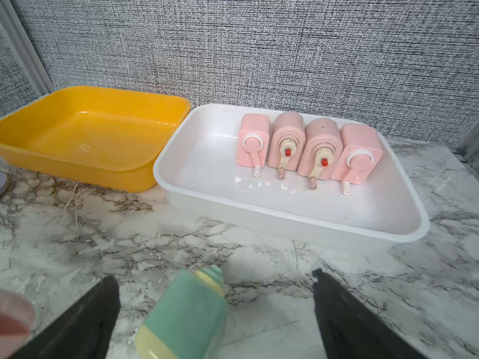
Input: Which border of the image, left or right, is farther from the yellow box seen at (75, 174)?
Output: right
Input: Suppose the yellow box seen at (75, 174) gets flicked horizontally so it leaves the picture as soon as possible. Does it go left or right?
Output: left
